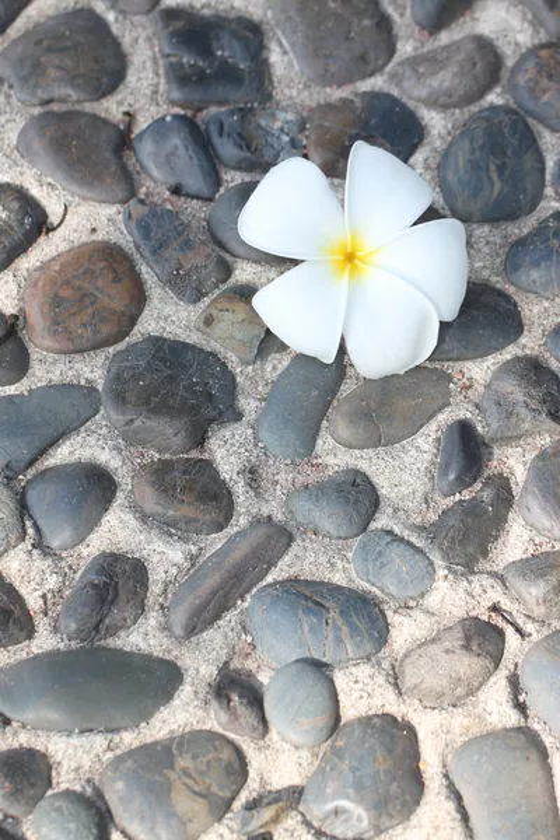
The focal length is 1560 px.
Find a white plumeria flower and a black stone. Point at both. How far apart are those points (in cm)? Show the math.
White plumeria flower: pixel (357, 262), depth ≈ 51.1 cm
Black stone: pixel (493, 168), depth ≈ 54.5 cm
Gap in the image plane ≈ 6.1 cm
Depth gap = 54.5 - 51.1 = 3.4 cm
Straight-line distance = √(gap in the image plane² + depth gap²) = √(6.1² + 3.4²) = 7.0 cm
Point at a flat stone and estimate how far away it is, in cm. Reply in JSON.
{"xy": [315, 623], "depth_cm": 49.9}
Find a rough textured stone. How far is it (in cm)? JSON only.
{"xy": [226, 577], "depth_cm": 50.8}
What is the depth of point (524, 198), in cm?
54.7
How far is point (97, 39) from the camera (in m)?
0.565
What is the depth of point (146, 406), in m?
0.522
